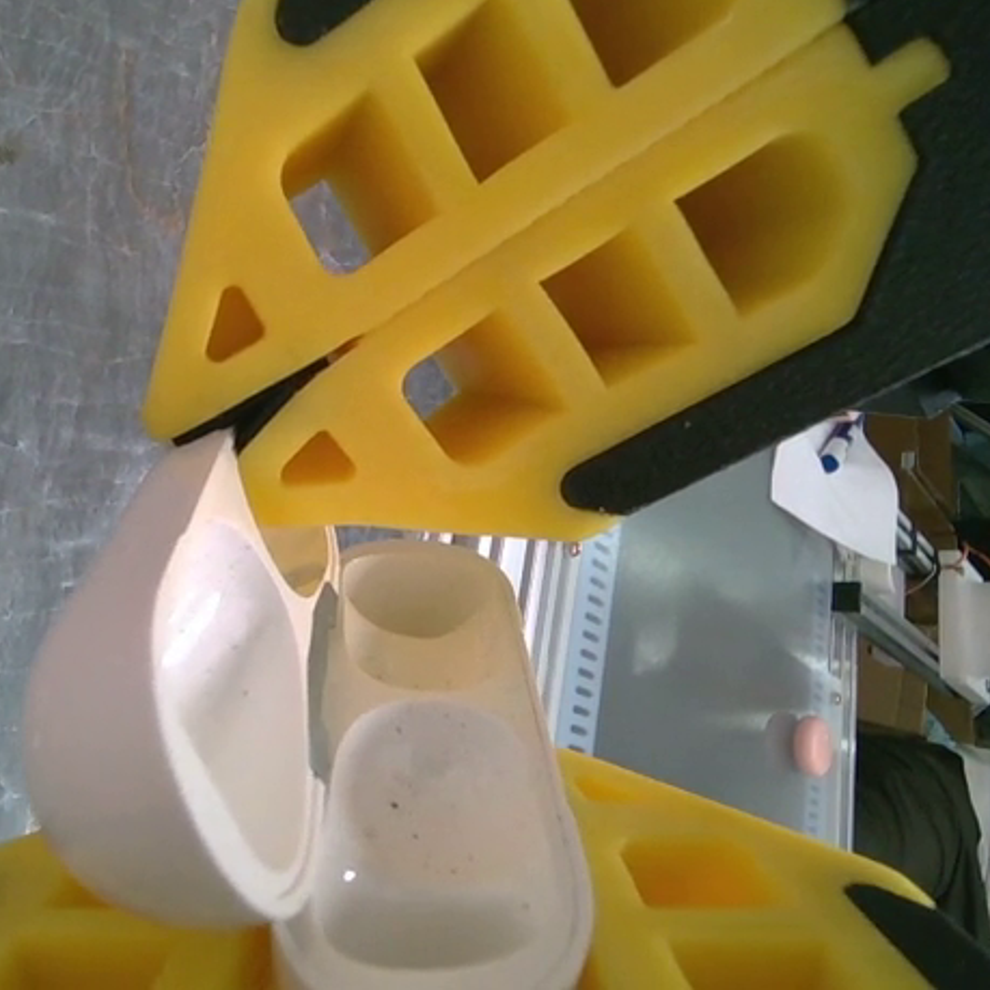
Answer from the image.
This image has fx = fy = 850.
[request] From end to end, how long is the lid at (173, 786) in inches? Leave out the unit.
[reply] 1.4
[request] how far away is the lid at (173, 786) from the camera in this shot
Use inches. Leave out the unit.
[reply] 1.9
